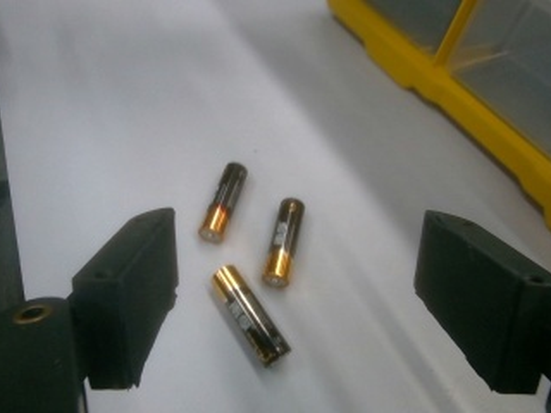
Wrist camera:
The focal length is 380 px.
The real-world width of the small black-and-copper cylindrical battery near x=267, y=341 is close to 0.014m.
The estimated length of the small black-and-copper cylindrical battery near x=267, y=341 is 0.049m.
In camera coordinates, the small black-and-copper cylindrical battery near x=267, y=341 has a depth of 0.161m.
